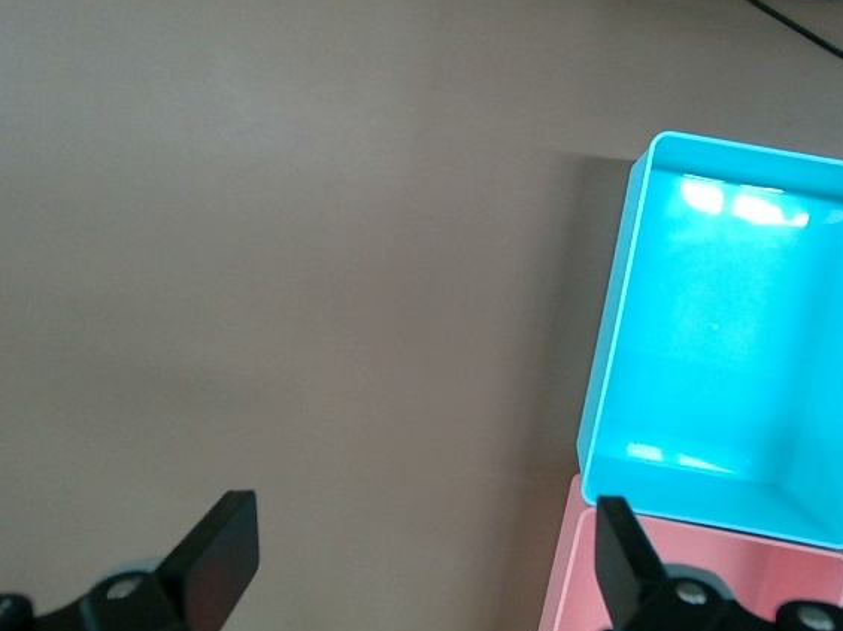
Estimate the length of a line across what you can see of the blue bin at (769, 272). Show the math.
True size ≈ 32.3 cm
Edges: (719, 525), (794, 152)
Apparent size = √((794 − 719)² + (525 − 152)²) = 380 px
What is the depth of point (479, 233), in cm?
57.3
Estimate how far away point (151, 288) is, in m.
0.590
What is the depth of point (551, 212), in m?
0.569
